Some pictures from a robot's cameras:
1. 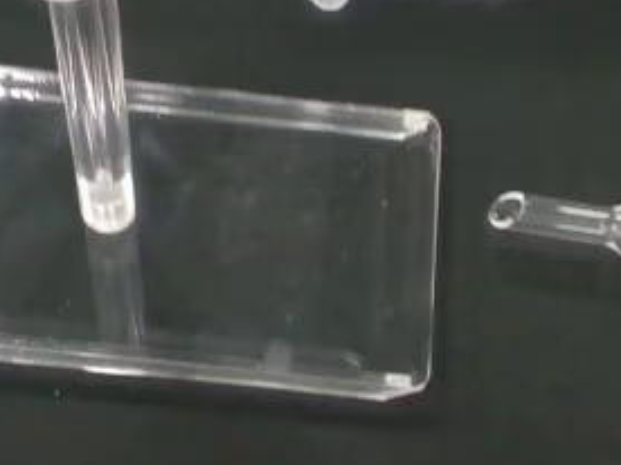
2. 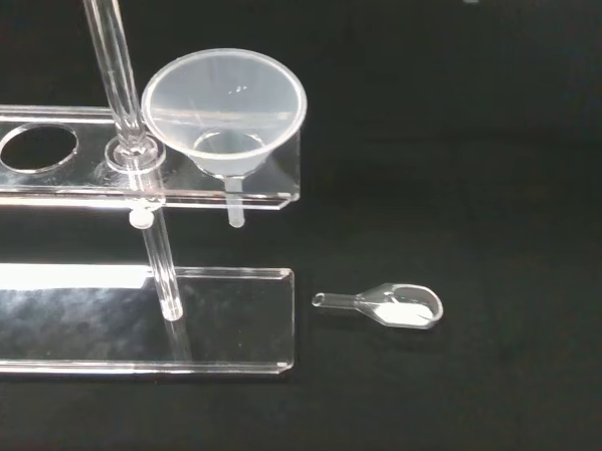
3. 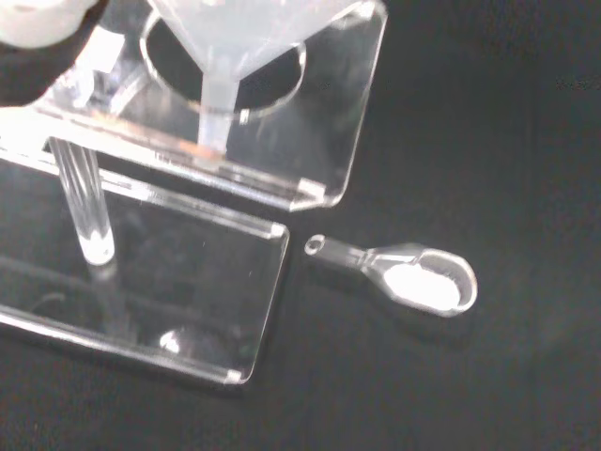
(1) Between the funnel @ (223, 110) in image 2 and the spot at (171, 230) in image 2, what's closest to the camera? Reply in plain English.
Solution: The nearer one is the funnel @ (223, 110) in image 2.
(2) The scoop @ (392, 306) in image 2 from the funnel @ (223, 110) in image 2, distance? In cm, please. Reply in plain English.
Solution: Best guess: 22.7 centimetres.
